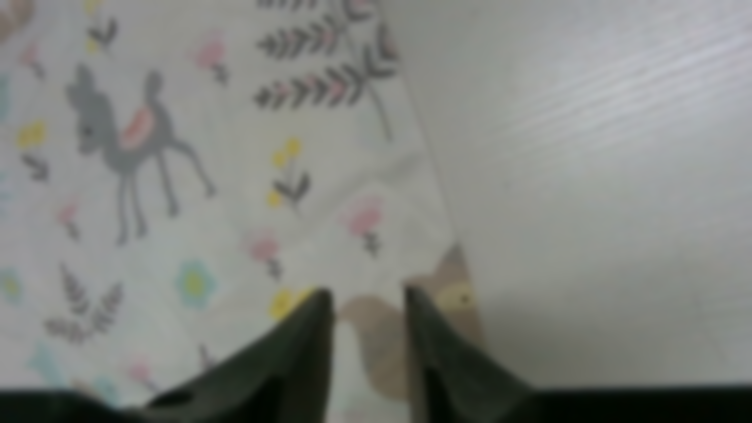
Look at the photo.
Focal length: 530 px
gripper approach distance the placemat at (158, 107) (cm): 14.5
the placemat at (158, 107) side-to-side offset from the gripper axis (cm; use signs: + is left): 11.4
